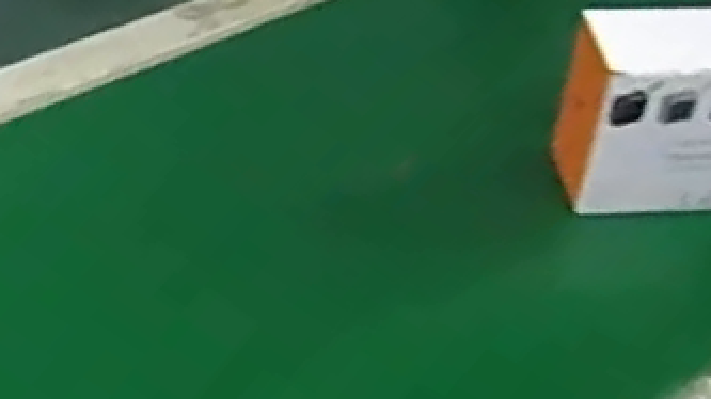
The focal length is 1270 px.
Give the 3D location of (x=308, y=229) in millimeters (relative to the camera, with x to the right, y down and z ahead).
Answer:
(-35, 23, 965)

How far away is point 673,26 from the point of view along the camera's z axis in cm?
73.2

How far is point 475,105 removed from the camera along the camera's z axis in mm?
969

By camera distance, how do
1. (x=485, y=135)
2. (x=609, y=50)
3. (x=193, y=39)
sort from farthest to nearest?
(x=485, y=135) → (x=193, y=39) → (x=609, y=50)

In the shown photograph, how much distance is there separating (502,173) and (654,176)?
22.3 cm

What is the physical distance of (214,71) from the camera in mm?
893

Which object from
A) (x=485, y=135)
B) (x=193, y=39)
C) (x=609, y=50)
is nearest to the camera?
(x=609, y=50)

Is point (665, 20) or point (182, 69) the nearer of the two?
point (665, 20)

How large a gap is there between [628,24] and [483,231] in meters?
0.301

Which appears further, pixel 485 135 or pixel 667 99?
pixel 485 135

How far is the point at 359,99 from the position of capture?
3.097 ft

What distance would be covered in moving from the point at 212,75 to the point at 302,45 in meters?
0.071

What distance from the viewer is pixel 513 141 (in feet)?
3.191

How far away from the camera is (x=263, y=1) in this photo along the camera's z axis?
2.954 ft

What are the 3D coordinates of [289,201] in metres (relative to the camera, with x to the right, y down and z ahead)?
(-0.050, 0.001, 0.955)

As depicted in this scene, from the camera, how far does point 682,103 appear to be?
0.723 meters

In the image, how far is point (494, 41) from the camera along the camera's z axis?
0.963 meters

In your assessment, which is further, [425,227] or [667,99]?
[425,227]

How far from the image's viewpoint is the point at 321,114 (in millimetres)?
940

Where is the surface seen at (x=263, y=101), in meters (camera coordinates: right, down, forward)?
(-0.067, -0.071, 0.924)

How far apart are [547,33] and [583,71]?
9.20 inches

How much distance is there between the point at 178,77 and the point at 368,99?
5.72 inches

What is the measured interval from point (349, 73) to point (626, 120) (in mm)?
270
